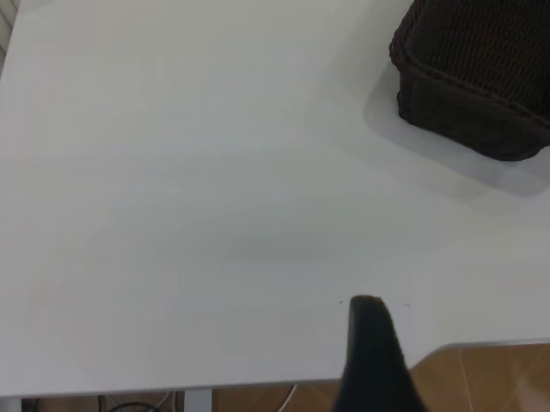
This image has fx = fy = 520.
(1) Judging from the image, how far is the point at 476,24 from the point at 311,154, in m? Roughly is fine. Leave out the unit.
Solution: 0.25
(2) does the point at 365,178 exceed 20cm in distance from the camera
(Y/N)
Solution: Y
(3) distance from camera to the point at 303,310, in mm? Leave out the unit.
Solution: 485
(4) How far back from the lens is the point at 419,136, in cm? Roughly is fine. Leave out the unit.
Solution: 57
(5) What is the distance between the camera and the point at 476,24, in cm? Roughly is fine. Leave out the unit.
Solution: 61
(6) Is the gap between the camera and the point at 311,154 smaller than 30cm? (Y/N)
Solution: N
